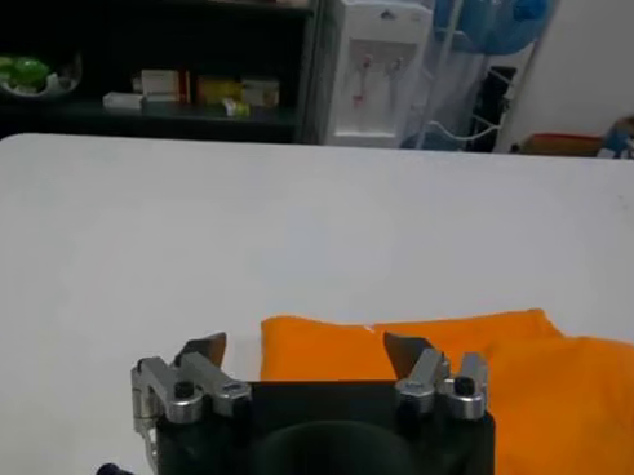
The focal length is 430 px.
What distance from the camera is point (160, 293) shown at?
1.181 feet

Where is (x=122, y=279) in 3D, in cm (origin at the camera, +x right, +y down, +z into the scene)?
(-17.4, 3.7, 36.6)

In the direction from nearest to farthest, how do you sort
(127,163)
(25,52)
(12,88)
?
(127,163) → (12,88) → (25,52)

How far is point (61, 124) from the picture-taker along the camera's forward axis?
1500mm

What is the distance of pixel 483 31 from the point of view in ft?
4.635

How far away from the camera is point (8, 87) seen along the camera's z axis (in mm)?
1329

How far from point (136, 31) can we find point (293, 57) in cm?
60.4

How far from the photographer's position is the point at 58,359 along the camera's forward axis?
0.966ft

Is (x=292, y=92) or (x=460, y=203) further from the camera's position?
(x=292, y=92)

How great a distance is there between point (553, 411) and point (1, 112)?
66.60 inches

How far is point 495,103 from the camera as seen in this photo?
1.826 meters

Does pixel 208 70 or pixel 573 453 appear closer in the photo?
pixel 573 453

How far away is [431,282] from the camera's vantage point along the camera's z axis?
0.418m

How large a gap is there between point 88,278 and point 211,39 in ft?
4.896

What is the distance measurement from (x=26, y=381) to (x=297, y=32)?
1633 mm

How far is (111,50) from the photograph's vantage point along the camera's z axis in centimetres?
156.2

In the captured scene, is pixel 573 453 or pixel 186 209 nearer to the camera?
pixel 573 453

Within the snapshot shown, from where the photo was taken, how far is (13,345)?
0.299 meters

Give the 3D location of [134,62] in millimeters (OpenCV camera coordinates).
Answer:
(-708, -678, 1601)

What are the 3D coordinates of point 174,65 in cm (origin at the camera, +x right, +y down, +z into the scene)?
(-56.1, -67.7, 163.6)

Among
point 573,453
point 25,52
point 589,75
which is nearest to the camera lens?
point 573,453

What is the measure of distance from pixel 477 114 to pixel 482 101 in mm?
62

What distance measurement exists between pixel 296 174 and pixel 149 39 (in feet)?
4.452
